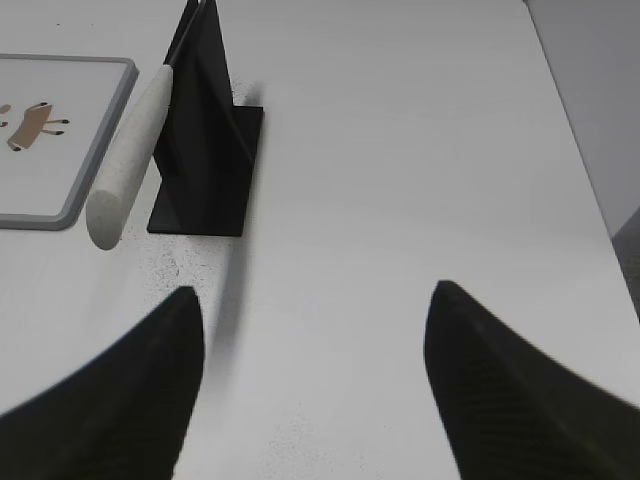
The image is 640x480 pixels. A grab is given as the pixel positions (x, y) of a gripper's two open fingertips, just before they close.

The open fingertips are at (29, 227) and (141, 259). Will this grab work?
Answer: No

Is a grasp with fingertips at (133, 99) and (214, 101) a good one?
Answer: No

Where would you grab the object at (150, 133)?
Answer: [[108, 143], [199, 146]]

